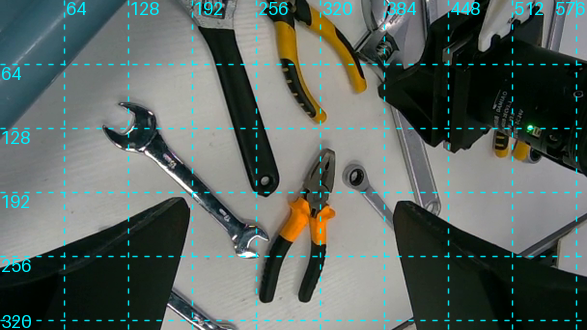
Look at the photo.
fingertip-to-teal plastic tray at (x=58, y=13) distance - 117 millimeters
